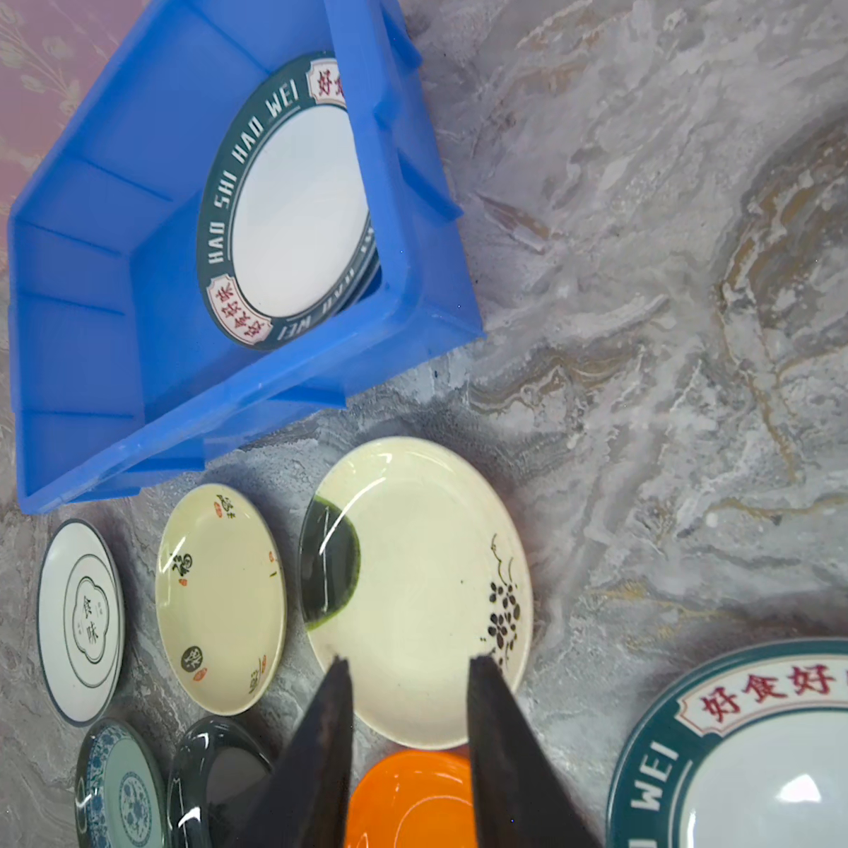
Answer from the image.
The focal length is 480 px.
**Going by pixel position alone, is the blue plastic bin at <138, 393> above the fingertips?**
Yes.

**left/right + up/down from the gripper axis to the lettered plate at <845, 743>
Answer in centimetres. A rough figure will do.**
To line the gripper up with the lettered plate at <845, 743> in its own frame, it should move 15 centimetres right and 8 centimetres down.

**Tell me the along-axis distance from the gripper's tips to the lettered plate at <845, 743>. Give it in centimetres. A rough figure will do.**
4 centimetres from the fingertips.

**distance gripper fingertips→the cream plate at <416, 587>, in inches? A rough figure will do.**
About 7 inches from the cream plate at <416, 587>.

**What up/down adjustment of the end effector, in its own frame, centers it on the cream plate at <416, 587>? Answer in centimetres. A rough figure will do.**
For the arm to point straight at the cream plate at <416, 587>, its up/down shift in the gripper's frame is 12 centimetres down.

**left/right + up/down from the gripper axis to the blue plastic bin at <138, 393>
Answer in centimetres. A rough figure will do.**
It's 24 centimetres left and 9 centimetres down in the gripper's frame.

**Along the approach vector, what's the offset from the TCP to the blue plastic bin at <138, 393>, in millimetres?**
It's 341 millimetres.

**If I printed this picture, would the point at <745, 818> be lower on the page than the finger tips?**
Yes.

